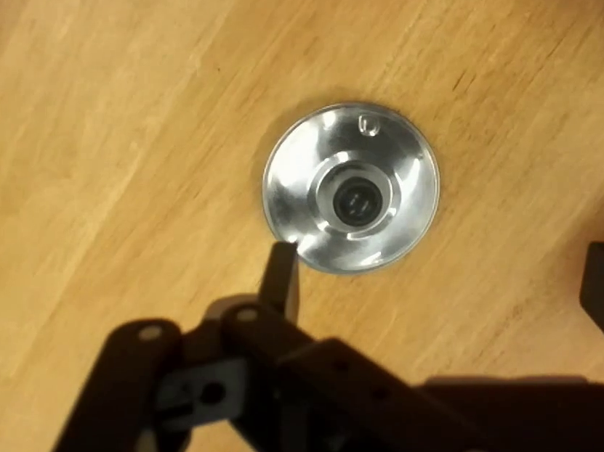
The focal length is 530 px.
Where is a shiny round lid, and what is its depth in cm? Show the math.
Pixel: (349, 189)
Opposite edges: (287, 132), (416, 242)
Apparent span = sqrt((416 - 287)^2 + (242 - 132)^2) = 170 px
True span: about 9.3 cm
Depth = focal length * true span / apparent span = 530 * 9.3 / 170 = 29.0 cm
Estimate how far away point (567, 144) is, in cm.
30.1
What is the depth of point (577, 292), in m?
0.332
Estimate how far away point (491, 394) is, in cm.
9.3
